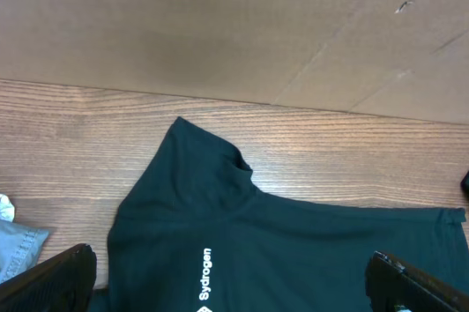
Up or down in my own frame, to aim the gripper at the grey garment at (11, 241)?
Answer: down
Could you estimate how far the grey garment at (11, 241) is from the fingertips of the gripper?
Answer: around 32.0 centimeters
